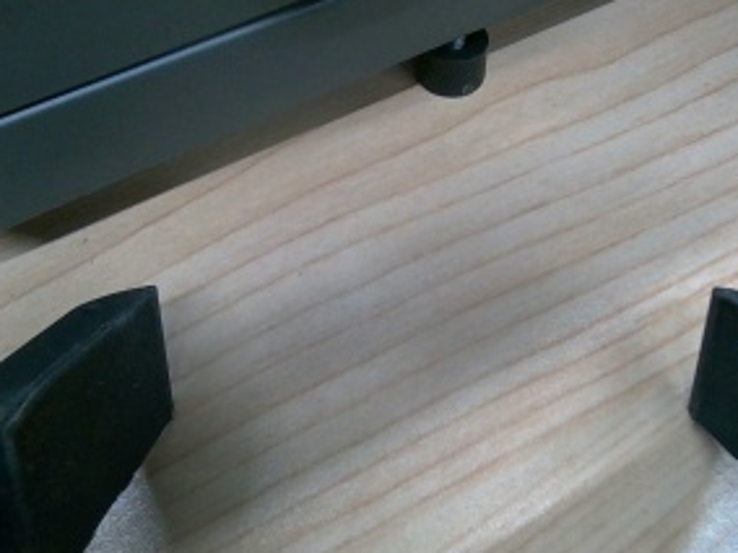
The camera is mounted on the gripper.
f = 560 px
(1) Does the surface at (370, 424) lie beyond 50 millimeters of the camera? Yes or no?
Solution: Yes
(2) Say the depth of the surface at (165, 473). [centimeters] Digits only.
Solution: 9.1
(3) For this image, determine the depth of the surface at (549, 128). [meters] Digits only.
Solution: 0.137
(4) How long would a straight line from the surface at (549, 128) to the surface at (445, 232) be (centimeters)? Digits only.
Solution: 4.0
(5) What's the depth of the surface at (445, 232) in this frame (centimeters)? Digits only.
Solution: 12.3
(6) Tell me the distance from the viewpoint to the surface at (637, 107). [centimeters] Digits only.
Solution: 14.0
